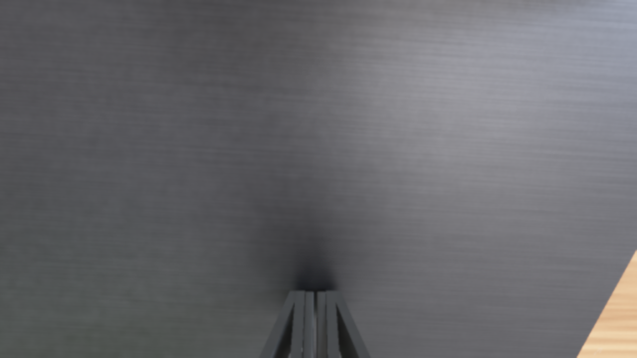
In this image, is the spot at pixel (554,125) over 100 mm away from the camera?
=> No.
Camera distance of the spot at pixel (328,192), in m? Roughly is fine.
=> 0.09 m.
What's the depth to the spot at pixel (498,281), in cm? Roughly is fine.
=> 10 cm.
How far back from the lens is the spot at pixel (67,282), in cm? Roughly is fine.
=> 10 cm.
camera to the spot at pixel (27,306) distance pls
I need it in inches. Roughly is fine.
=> 4 in.
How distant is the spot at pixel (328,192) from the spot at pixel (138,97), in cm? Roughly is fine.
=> 5 cm.
